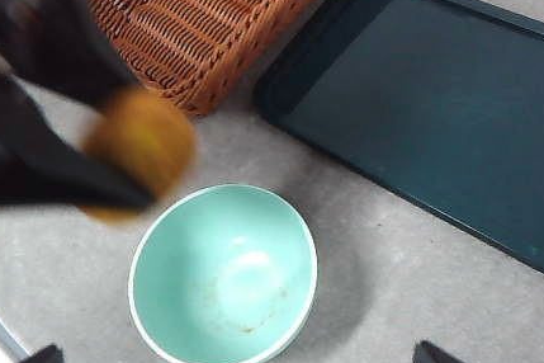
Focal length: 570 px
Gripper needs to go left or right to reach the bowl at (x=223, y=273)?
left
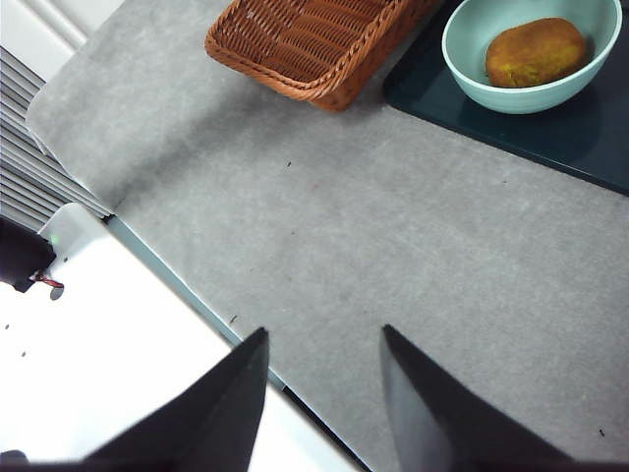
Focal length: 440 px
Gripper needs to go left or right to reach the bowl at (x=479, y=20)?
right
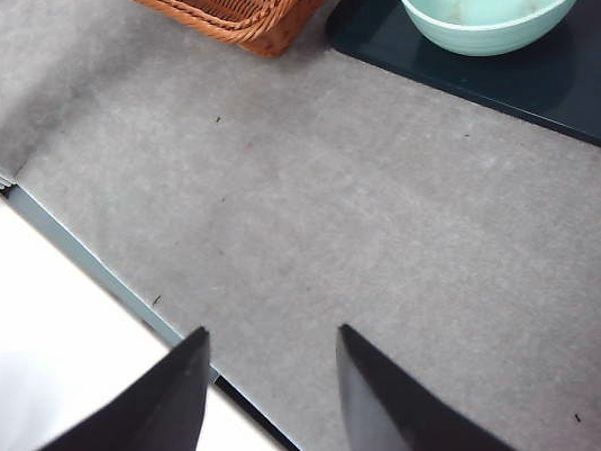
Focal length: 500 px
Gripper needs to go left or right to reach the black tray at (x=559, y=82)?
right
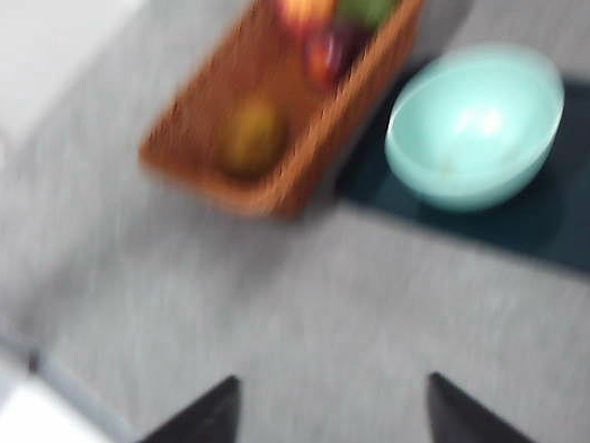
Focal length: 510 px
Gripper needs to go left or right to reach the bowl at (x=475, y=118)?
right
